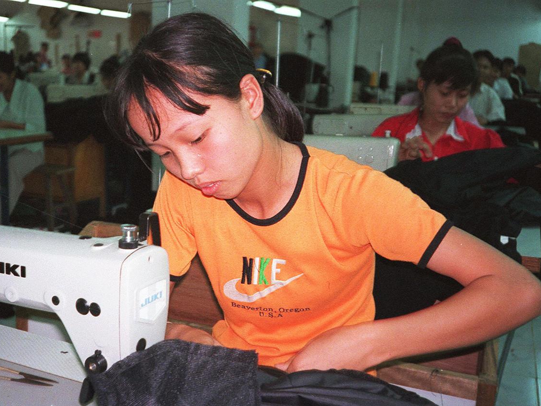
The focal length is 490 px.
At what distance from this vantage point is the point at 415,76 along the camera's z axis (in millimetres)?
5535

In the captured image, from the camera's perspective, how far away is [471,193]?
1319 mm

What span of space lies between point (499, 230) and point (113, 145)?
2.32 metres

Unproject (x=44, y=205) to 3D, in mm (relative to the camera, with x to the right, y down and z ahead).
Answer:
(-1111, 11, 2427)

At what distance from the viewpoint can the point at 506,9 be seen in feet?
11.9

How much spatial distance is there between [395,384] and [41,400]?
0.68m

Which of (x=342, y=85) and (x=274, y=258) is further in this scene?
(x=342, y=85)

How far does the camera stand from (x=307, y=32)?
207 inches

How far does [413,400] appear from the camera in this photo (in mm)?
566

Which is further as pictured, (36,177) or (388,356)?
(36,177)

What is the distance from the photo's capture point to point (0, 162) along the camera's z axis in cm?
217

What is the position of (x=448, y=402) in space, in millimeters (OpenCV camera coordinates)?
(338, 379, 939)

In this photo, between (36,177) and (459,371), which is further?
(36,177)

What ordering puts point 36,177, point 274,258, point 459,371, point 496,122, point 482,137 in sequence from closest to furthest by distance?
1. point 274,258
2. point 459,371
3. point 482,137
4. point 36,177
5. point 496,122

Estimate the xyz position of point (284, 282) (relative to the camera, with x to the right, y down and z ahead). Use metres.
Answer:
(0.03, 0.14, 0.89)

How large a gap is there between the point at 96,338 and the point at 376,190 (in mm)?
491

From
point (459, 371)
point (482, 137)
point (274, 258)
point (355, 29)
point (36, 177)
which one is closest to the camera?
point (274, 258)

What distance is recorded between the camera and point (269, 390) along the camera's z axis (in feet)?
1.84

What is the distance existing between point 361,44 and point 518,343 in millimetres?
4387

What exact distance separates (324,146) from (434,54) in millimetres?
783

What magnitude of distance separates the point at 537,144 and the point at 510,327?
9.63 feet

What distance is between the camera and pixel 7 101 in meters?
2.63

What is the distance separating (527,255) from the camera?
1.41 metres
